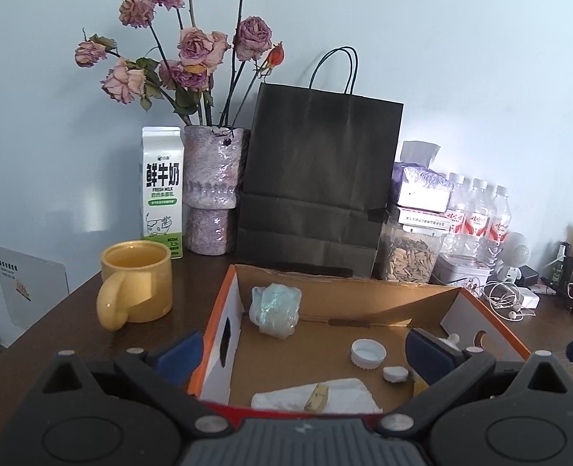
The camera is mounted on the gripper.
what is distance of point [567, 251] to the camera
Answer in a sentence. I'd estimate 0.597 metres.
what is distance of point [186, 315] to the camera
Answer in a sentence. I'd estimate 0.395 metres.
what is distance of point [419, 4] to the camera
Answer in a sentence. I'd estimate 0.511 metres.
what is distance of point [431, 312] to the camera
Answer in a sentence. I'd estimate 0.417 metres.
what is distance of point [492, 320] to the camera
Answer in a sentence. I'd estimate 0.324 metres.
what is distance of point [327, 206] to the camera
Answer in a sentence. I'd estimate 0.552 metres.
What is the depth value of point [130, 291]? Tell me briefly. 0.336 metres.
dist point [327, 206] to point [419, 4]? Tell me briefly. roughly 0.500 metres
